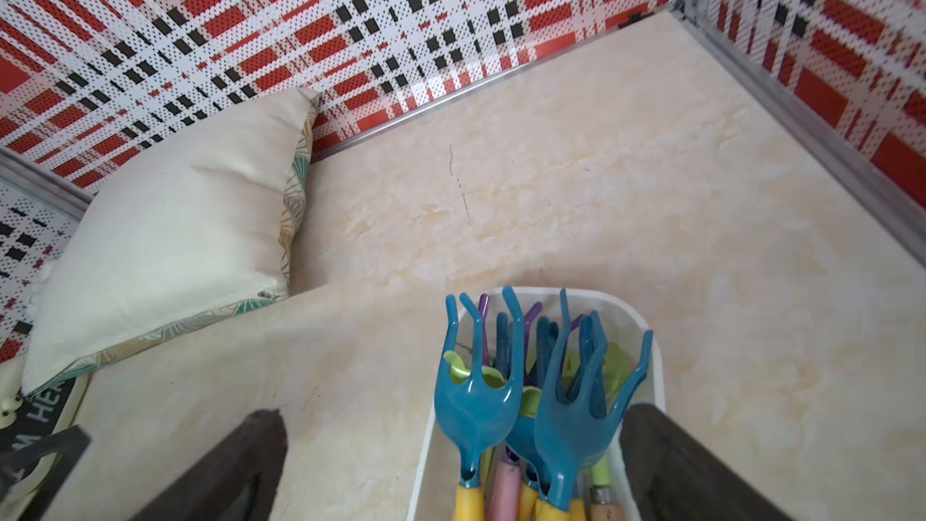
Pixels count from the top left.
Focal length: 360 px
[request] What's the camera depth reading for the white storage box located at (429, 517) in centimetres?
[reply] 27
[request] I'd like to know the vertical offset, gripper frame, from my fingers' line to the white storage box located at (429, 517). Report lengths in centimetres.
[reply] down: 21
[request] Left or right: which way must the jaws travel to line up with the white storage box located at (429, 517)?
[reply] left
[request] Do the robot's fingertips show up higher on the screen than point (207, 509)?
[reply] yes
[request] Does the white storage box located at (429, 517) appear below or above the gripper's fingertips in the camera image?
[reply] below
